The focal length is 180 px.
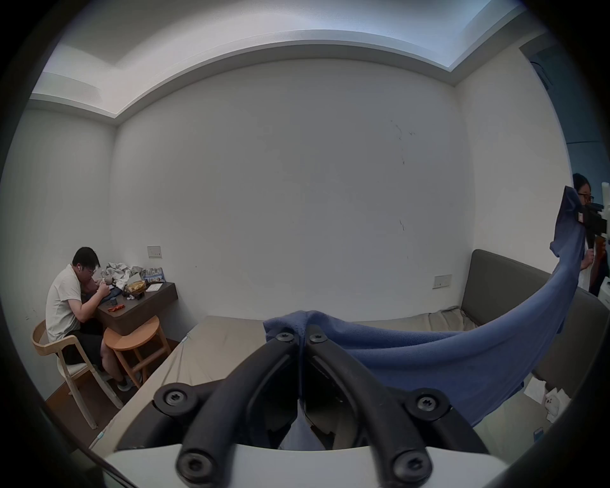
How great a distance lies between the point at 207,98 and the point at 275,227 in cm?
110.0

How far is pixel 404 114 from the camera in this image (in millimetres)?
864

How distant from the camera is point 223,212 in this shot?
1.034 meters

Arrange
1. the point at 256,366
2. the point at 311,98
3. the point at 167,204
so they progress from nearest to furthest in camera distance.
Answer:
the point at 256,366
the point at 311,98
the point at 167,204

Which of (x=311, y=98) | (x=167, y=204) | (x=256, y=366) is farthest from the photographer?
(x=167, y=204)

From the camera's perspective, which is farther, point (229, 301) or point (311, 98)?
point (229, 301)

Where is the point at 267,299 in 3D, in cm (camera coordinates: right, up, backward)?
(-24.5, -35.6, -112.4)

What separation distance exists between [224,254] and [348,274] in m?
0.788

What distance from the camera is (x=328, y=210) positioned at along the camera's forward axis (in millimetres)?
1006

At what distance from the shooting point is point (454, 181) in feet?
3.018

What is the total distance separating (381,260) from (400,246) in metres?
0.151

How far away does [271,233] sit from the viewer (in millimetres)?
1044

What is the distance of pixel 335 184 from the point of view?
38.51 inches

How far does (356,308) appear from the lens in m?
1.105

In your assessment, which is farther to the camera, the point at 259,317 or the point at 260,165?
the point at 259,317

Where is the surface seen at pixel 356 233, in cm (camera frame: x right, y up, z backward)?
(29.5, 6.5, -102.2)

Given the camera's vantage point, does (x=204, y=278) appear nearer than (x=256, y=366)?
No

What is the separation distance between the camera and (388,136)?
2.968ft

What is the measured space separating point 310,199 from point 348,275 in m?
0.505

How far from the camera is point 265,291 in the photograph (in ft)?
3.654

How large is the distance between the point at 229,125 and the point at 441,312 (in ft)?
6.521

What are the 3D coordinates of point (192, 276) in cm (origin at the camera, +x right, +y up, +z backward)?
(-81.3, -22.5, -112.9)

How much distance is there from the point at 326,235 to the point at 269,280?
0.449m
